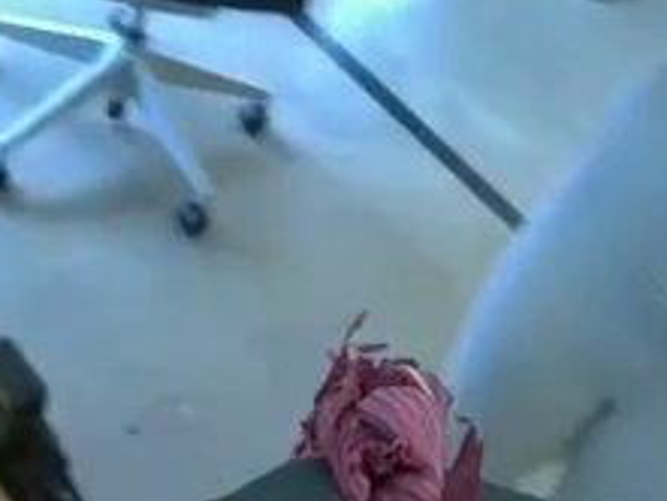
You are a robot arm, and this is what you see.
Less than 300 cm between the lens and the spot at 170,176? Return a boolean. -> true
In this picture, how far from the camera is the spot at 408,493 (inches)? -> ~3.7 in
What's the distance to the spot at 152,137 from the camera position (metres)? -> ~2.216 m
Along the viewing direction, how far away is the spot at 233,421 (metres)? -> ~1.720 m
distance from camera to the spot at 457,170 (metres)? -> ~2.606 m
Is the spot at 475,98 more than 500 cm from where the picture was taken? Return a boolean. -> false
